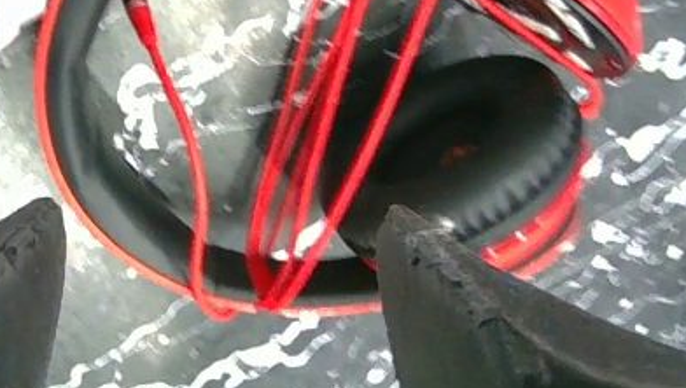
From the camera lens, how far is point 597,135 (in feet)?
1.180

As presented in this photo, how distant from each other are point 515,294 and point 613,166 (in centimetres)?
29.2

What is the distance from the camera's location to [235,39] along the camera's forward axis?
0.854ft

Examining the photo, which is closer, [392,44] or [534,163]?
[534,163]

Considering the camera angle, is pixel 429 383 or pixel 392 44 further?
pixel 392 44

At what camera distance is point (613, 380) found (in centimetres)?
6.8

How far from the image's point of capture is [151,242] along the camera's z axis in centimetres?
23.9

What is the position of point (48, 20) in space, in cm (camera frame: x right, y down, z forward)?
(-8.1, -4.8, 19.6)

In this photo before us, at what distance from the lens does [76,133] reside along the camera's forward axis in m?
0.212

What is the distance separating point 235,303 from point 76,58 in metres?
0.099

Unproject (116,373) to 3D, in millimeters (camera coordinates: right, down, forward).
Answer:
(-93, 73, 307)

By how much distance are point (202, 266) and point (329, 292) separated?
0.046 m

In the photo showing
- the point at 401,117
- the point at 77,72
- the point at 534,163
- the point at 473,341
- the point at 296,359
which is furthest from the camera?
the point at 296,359

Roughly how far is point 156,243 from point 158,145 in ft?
0.140

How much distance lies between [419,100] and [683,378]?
0.686 feet

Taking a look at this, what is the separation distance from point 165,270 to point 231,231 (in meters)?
0.057

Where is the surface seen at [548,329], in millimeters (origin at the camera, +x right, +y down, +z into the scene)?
(22, 15, 89)

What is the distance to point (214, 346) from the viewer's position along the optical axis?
12.69 inches

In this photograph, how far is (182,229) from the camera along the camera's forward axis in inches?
9.97

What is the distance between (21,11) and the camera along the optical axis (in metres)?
0.148

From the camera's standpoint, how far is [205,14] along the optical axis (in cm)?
25.1

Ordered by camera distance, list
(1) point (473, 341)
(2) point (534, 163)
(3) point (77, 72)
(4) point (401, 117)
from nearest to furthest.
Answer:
1. (1) point (473, 341)
2. (3) point (77, 72)
3. (2) point (534, 163)
4. (4) point (401, 117)

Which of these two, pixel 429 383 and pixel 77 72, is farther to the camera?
pixel 77 72
